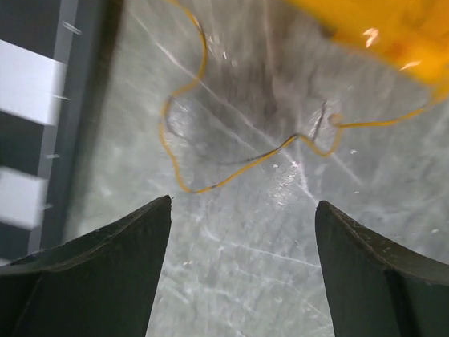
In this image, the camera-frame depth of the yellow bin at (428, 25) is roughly 6.1in.
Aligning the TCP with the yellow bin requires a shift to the right.
